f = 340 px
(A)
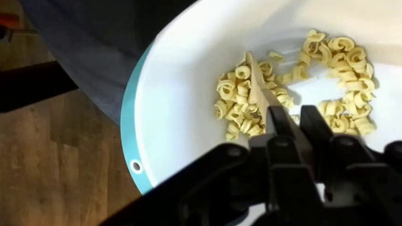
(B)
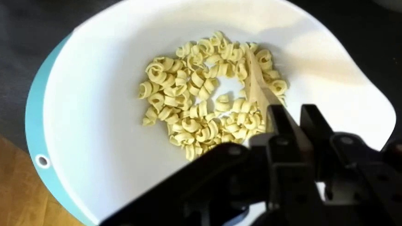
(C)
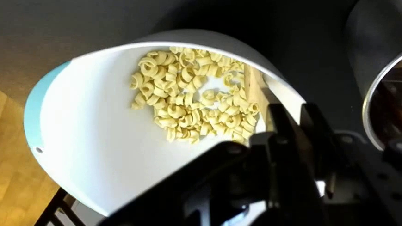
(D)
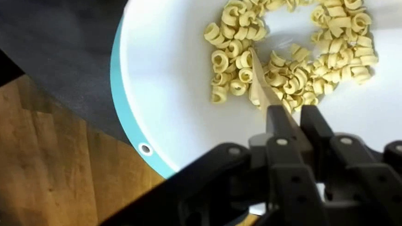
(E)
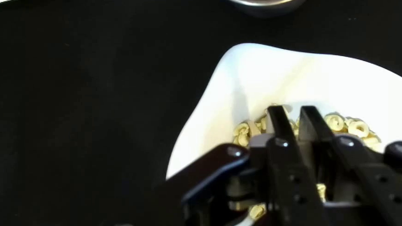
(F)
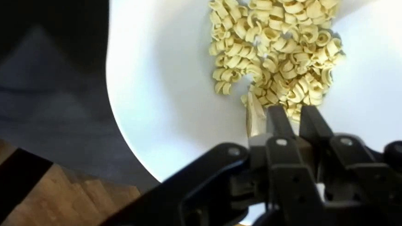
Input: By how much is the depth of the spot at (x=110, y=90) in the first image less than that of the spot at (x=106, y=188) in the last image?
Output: 1293mm
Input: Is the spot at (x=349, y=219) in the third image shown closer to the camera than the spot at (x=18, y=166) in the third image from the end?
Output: yes
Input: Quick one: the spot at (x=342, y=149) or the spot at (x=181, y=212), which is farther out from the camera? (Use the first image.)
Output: the spot at (x=342, y=149)
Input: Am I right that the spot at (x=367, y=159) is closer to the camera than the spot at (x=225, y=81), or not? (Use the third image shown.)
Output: yes
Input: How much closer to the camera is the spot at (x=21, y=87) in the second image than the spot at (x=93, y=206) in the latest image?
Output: 1421mm
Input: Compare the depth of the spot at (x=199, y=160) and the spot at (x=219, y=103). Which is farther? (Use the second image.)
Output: the spot at (x=219, y=103)
